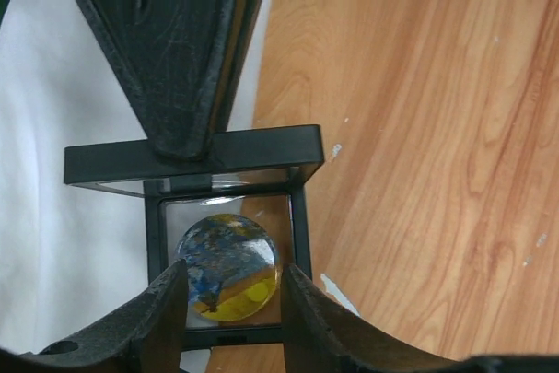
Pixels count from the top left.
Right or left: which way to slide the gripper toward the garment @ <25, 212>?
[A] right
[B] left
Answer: [B] left
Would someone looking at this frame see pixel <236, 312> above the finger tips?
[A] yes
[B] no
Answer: [B] no
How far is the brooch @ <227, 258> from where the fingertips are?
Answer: 7 mm
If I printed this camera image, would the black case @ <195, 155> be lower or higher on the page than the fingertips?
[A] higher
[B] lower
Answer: [A] higher
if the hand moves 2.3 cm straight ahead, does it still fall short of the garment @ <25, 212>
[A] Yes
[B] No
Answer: [A] Yes
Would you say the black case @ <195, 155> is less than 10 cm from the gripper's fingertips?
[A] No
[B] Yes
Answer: [B] Yes
